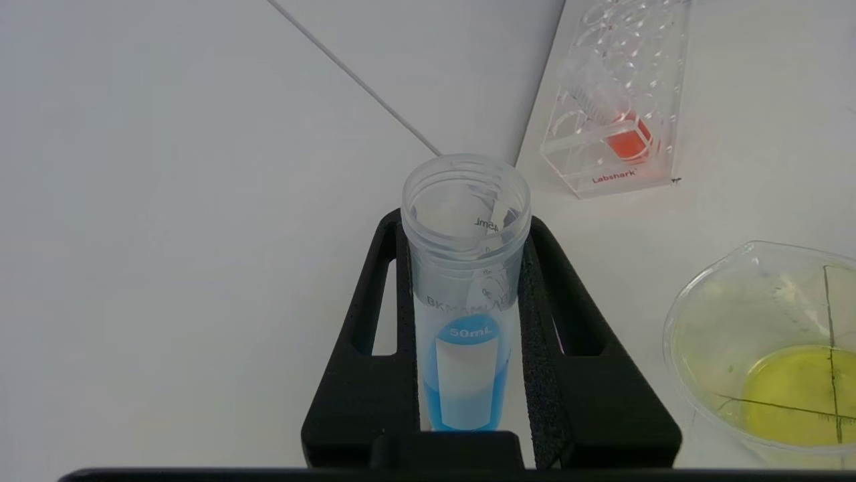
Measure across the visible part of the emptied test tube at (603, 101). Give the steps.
Physical size ≈ 10.3 cm
Edges: (569, 53), (644, 159)
Apparent size = √((644 - 569)² + (159 - 53)²) = 130 px
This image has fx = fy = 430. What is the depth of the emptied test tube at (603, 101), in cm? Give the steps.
Depth = focal length × physical size / apparent size = 430 × 10.3 / 130 = 34.1 cm
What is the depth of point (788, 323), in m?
0.26
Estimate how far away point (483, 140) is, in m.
0.48
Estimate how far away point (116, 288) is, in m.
0.25
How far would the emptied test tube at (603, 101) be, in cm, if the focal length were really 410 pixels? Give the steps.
Depth = focal length × physical size / apparent size = 410 × 10.3 / 130 = 32.5 cm
